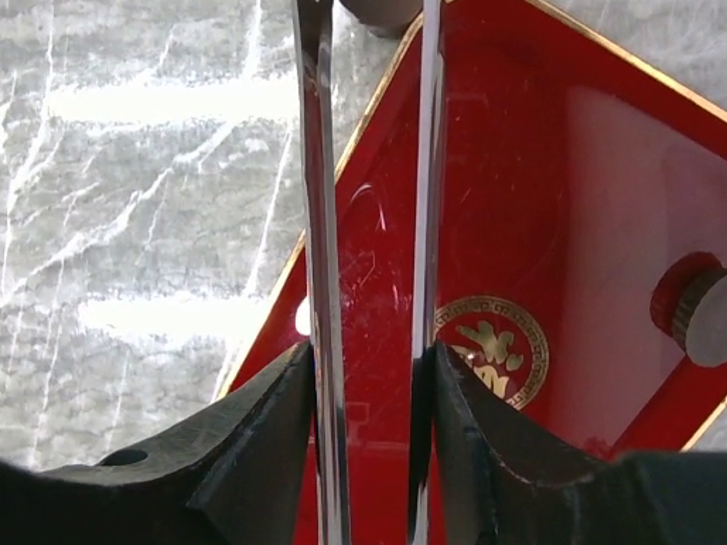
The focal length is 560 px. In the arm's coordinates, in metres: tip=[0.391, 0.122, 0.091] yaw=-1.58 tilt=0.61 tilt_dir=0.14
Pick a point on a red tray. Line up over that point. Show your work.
Red tray: pixel (596, 176)
Spot straight below the gripper: (400, 282)
Error right in the picture ≈ 0.073 m
Error up in the picture ≈ 0.042 m
Picture right, in the arm's axes = (cos(yaw), sin(yaw)) = (cos(-1.58), sin(-1.58)) = (-0.009, -1.000)
Picture up, in the arm's axes = (-sin(yaw), cos(yaw)) = (1.000, -0.009)
Move = error right × picture right + error up × picture up = 0.073 × (-0.009, -1.000) + 0.042 × (1.000, -0.009) = (0.041, -0.073) m
Target = tip + move = (0.391, 0.122) + (0.041, -0.073) = (0.432, 0.049) m
Length of the move = √(0.041² + (-0.073)²) = 0.084 m
Lined up before the move (within 0.02 m)? 0.084 ≥ 0.02, so no
